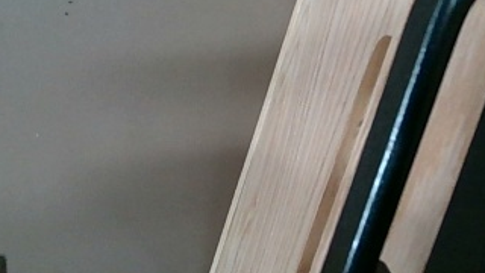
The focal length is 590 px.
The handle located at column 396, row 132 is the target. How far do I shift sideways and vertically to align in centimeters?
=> right: 4.7; up: 4.3
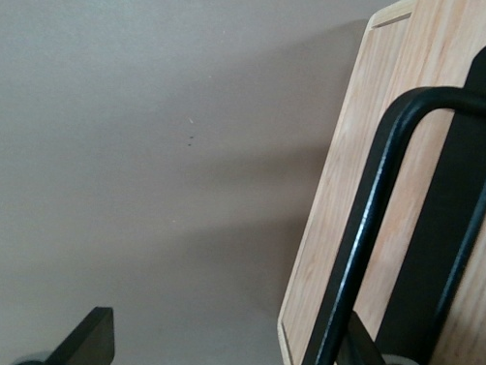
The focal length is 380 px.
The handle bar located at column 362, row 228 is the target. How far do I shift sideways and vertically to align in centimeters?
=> right: 4.7; up: 4.4
